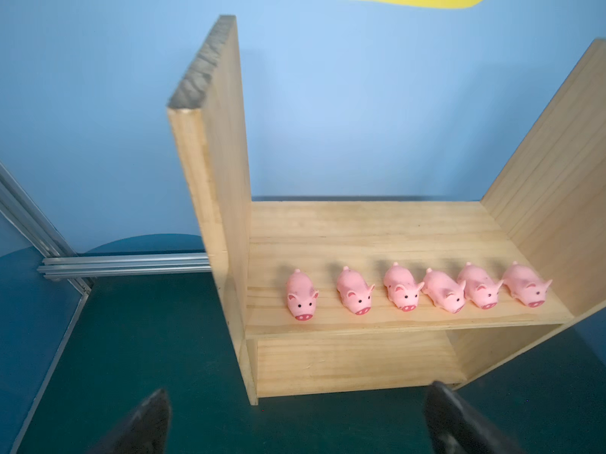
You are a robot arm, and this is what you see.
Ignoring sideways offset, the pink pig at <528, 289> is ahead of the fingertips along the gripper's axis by 168 millimeters.
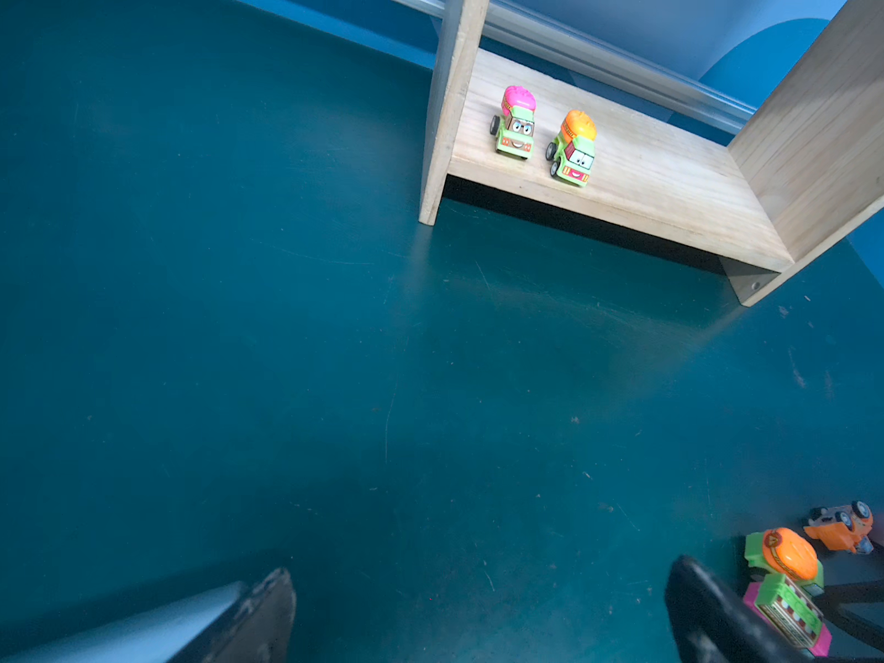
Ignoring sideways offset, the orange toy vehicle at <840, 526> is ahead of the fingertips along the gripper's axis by 136 millimeters.
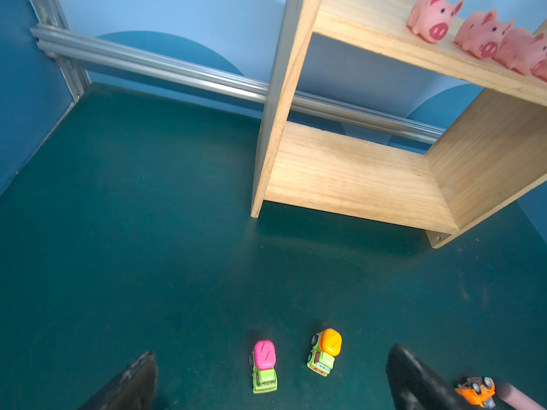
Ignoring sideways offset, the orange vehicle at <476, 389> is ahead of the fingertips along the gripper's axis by 130 millimeters.
